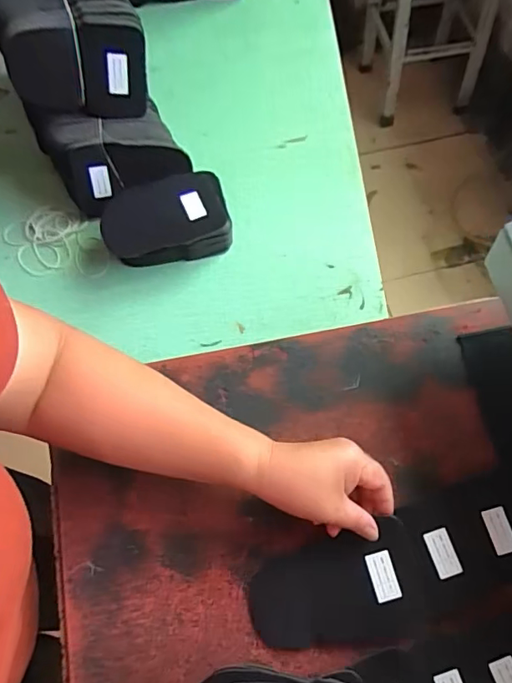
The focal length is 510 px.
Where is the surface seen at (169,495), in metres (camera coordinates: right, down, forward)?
(-0.081, 0.151, 0.477)

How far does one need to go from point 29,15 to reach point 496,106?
1.576m

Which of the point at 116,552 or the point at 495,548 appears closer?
the point at 495,548

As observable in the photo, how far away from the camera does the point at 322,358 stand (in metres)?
0.526

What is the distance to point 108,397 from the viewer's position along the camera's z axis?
1.319 feet

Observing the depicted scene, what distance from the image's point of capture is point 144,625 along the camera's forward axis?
414 mm

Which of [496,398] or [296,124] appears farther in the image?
[296,124]

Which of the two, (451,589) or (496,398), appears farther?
(496,398)

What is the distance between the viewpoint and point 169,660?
39.8 cm

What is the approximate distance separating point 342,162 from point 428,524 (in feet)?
1.776

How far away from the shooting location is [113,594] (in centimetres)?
42.9

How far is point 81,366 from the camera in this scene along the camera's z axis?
407 millimetres

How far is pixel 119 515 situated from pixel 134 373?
0.145 metres

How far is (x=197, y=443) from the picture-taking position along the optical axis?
40.3 cm

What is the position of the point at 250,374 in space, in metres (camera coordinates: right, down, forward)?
(-0.003, 0.039, 0.526)

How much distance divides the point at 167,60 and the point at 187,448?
0.703m

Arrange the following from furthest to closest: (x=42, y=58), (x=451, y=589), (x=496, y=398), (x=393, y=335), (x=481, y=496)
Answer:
1. (x=42, y=58)
2. (x=393, y=335)
3. (x=496, y=398)
4. (x=481, y=496)
5. (x=451, y=589)

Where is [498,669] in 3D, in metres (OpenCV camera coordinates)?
(0.197, 0.267, 0.356)

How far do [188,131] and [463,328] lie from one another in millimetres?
513

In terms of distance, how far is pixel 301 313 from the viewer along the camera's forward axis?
2.140 ft

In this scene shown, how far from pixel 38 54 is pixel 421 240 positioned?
1227 mm

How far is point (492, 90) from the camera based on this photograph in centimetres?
174.4

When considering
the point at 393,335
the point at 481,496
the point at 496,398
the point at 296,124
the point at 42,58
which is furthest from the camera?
the point at 296,124
